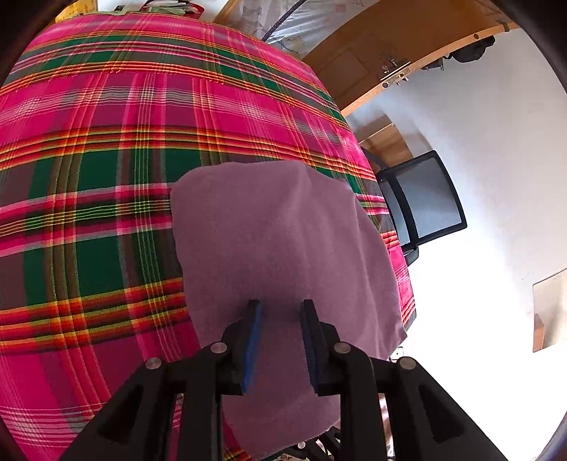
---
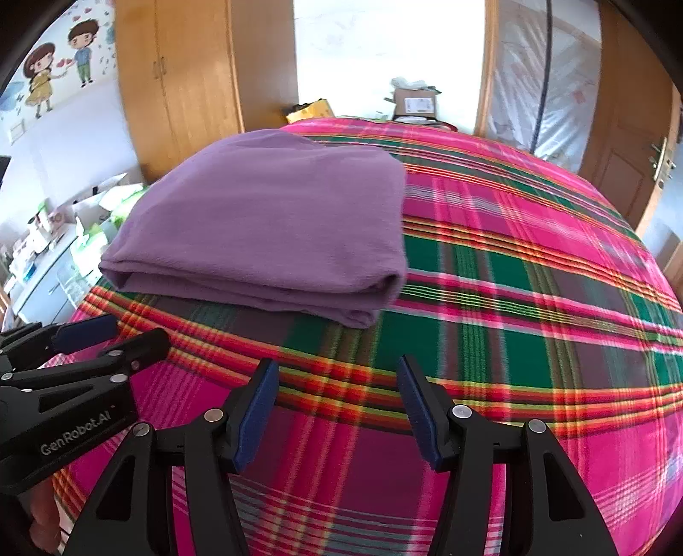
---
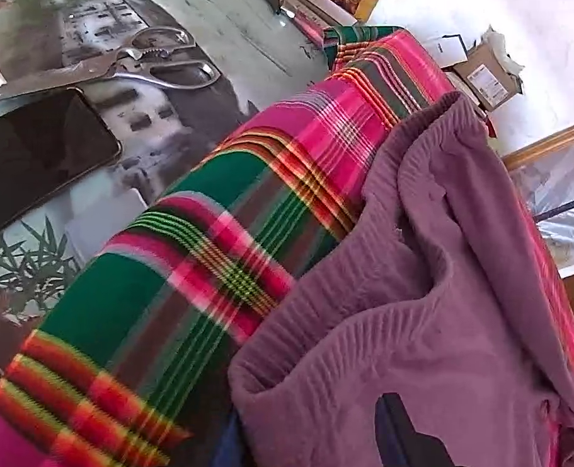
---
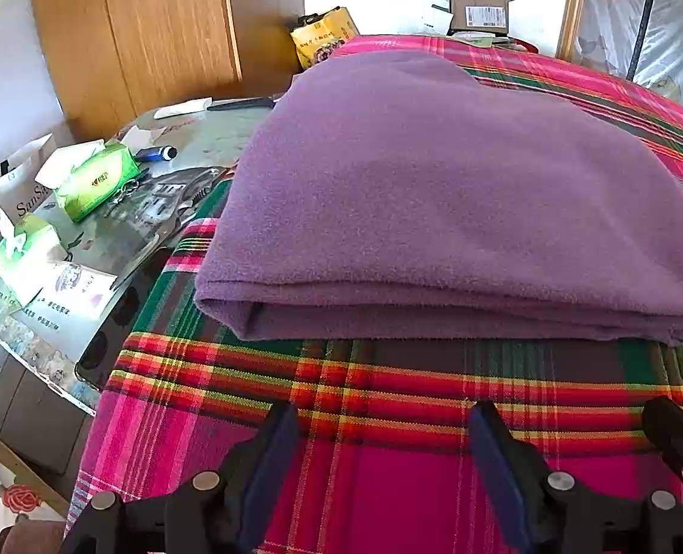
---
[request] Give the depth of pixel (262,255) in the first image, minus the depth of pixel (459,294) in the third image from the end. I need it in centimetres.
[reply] -2.1 centimetres
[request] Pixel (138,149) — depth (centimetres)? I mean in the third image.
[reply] ~27.8 centimetres
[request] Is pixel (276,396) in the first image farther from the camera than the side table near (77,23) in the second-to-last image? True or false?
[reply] False
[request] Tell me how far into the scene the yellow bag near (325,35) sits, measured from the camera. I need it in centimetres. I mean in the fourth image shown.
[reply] ~106.7 centimetres
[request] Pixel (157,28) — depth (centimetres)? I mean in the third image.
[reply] ~33.6 centimetres
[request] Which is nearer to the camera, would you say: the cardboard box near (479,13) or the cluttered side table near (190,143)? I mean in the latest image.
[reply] The cluttered side table
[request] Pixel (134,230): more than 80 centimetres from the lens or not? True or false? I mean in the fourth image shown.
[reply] False
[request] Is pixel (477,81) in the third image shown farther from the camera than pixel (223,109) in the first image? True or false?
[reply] True
